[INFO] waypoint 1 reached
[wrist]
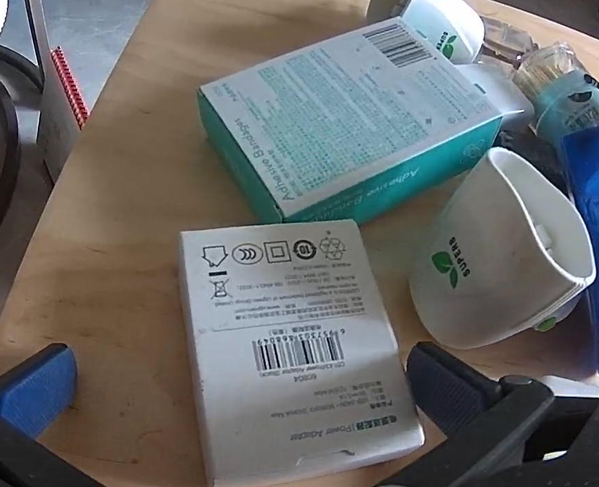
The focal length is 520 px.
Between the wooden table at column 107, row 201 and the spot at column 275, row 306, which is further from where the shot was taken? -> The wooden table at column 107, row 201.
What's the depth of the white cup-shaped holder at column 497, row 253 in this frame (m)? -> 0.141 metres.
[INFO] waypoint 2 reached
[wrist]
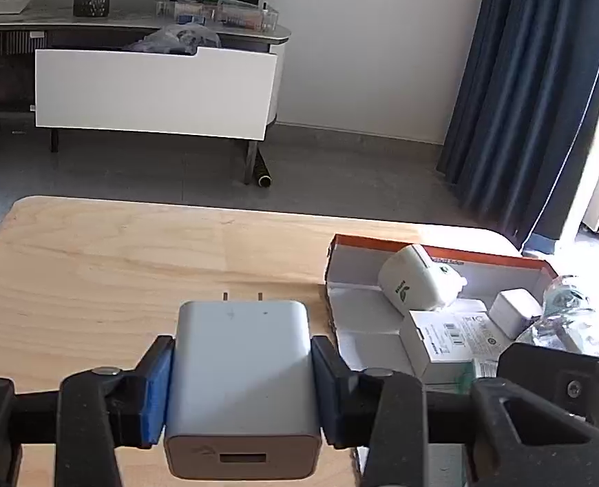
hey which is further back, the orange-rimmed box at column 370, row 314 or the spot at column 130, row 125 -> The spot at column 130, row 125.
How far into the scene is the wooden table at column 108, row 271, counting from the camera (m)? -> 0.413 metres.
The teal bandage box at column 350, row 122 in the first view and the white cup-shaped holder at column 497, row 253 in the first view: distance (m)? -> 0.072 metres.
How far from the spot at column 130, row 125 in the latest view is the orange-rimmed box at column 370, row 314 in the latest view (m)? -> 0.971 metres.
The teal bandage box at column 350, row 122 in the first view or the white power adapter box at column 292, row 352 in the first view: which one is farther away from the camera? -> The teal bandage box.
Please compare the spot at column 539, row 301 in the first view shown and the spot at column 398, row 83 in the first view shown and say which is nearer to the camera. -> The spot at column 539, row 301 in the first view shown.
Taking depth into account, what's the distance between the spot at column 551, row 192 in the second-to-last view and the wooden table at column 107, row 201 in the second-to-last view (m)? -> 0.162 metres.
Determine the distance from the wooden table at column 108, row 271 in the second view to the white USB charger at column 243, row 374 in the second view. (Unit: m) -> 0.324 metres.
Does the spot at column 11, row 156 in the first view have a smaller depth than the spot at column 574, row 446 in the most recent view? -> No.
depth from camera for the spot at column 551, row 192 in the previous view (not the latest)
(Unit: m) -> 0.151 metres.
